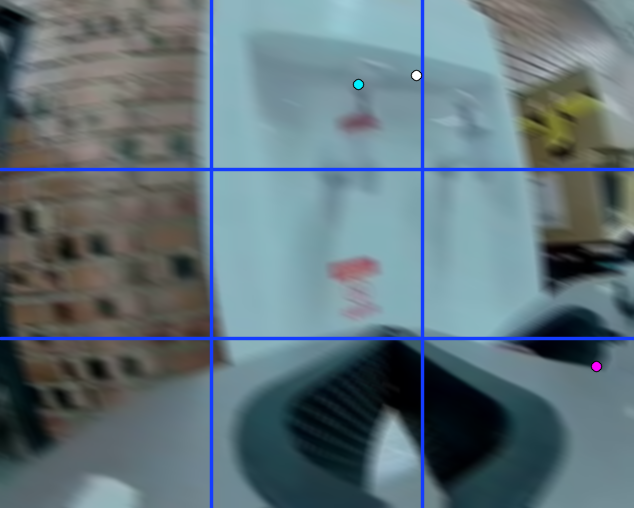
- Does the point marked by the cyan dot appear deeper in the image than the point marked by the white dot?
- No
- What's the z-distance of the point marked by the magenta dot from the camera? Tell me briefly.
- About 92 mm from the camera.
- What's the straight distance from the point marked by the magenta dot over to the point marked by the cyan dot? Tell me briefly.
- 204 mm
